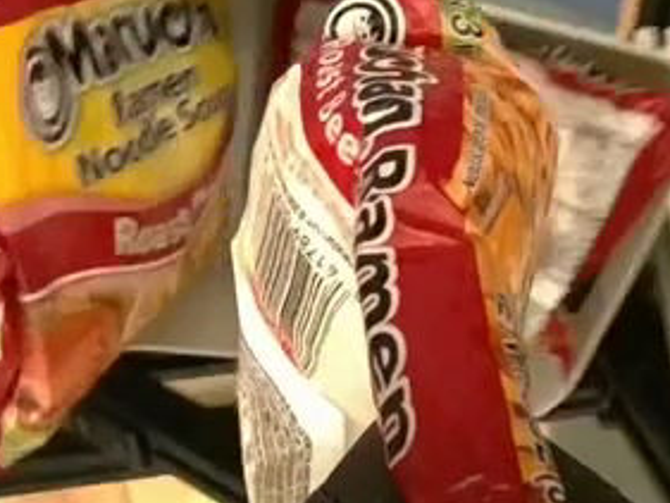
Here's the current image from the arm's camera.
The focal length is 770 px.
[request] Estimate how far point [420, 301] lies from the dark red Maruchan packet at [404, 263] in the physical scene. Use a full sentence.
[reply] The distance of the dark red Maruchan packet at [404, 263] from point [420, 301] is about 0.004 m.
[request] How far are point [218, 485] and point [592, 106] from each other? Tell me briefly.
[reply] Going straight from point [218, 485] to point [592, 106] covers 0.166 m.
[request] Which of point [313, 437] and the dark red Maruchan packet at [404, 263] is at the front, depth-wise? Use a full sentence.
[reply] Of point [313, 437] and the dark red Maruchan packet at [404, 263], nearest the camera position is the dark red Maruchan packet at [404, 263].
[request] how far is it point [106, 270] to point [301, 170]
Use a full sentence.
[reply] The real-world distance between point [106, 270] and point [301, 170] is approximately 0.091 m.
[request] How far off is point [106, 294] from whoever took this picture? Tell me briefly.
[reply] The distance from the camera to point [106, 294] is 0.186 m.
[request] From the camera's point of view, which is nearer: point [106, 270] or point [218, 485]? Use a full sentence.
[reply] Of point [218, 485] and point [106, 270], the one nearer the lens is point [106, 270].
